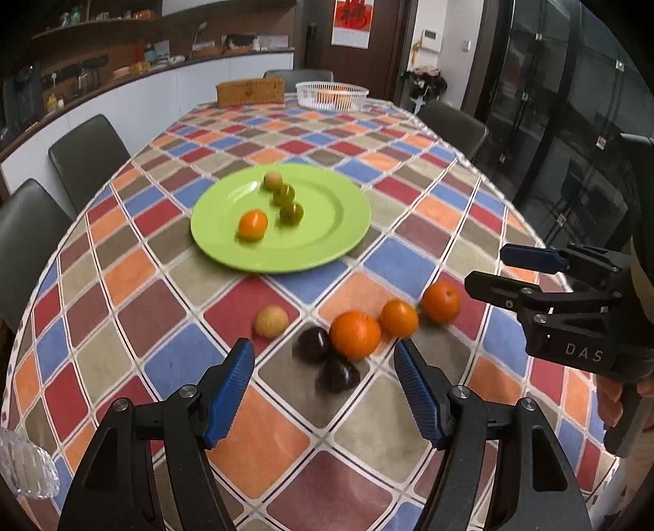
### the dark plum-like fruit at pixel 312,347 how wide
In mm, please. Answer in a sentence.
The true width of the dark plum-like fruit at pixel 312,347 is 30 mm.

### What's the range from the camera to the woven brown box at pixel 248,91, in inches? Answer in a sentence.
The distance between the lens and the woven brown box at pixel 248,91 is 27.4 in.

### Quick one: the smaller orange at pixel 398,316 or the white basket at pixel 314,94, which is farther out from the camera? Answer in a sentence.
Checking the white basket at pixel 314,94 against the smaller orange at pixel 398,316, the farther from the camera turns out to be the white basket.

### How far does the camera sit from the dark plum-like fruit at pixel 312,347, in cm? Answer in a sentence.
The range from the camera to the dark plum-like fruit at pixel 312,347 is 18.3 cm.

